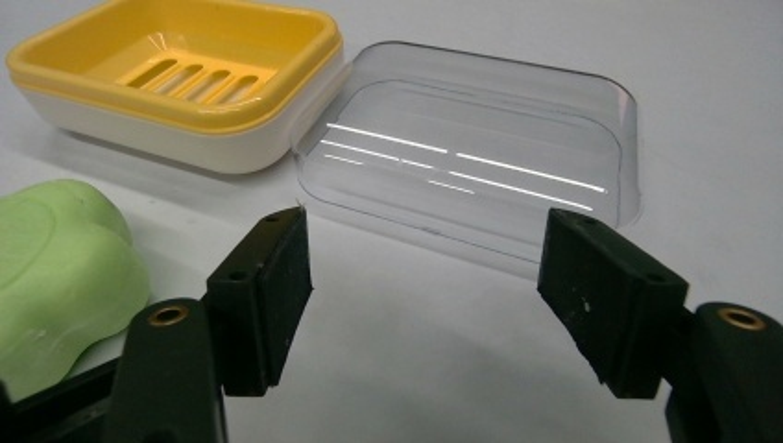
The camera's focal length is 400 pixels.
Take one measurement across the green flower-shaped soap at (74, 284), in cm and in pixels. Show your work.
True size: about 5.3 cm
Endpoints: (74, 181), (74, 360)
Size in pixels = 360 - 181 = 179 px
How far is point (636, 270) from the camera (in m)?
0.07
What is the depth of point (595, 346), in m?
0.08
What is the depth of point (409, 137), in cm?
18.6
